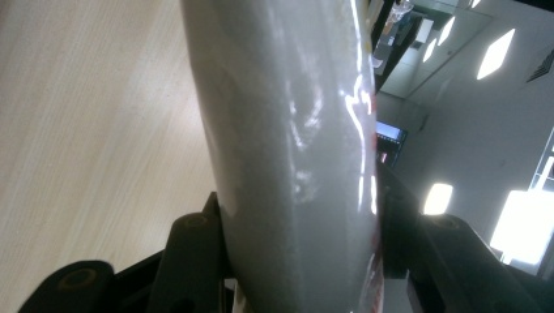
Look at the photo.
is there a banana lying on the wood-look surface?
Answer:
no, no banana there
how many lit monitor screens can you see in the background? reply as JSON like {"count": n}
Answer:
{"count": 1}
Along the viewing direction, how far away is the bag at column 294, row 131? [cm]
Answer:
approximately 5.9 centimetres
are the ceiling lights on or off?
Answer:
on
